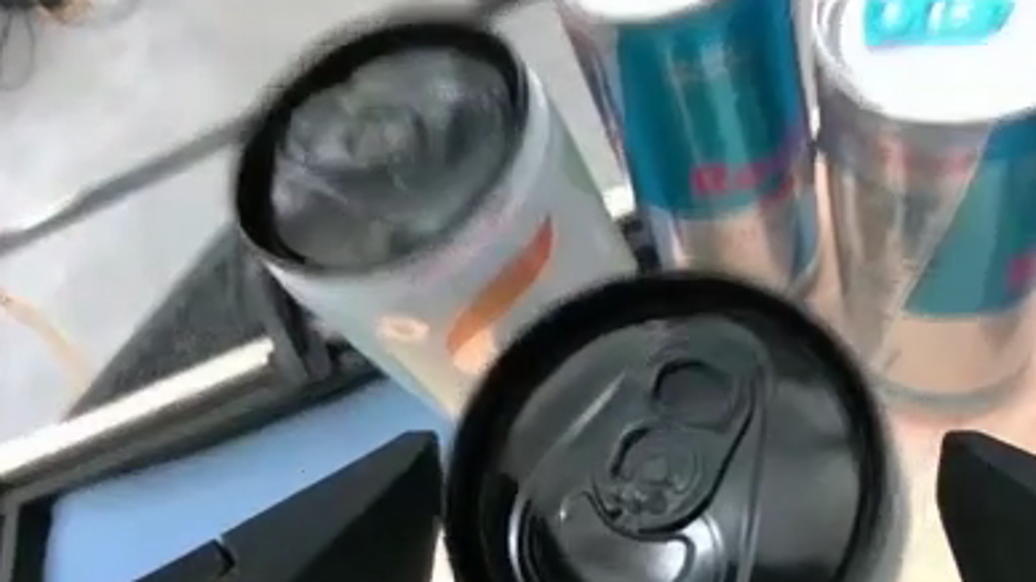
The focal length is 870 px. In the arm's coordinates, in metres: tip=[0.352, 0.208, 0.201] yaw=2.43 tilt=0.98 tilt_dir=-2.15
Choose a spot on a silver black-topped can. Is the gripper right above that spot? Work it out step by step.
Silver black-topped can: pixel (668, 473)
Spot straight below the gripper: (691, 472)
Offset right in the picture ~ -0.003 m
Offset up in the picture ~ 0.000 m
Picture right, in the arm's axes = (cos(yaw), sin(yaw)) = (cos(2.43), sin(2.43)) = (-0.757, 0.653)
Picture up, in the arm's axes = (-sin(yaw), cos(yaw)) = (-0.653, -0.757)
Move = offset right * picture right + offset up * picture up = -0.003 * (-0.757, 0.653) + 0.000 * (-0.653, -0.757) = (0.002, -0.002) m
New position = tip + move = (0.352, 0.208) + (0.002, -0.002) = (0.354, 0.206) m
Distance to move = sqrt(0.002**2 + (-0.002)**2) = 0.003 m
Lined up (within 0.02 m)? 0.003 < 0.02, so yes
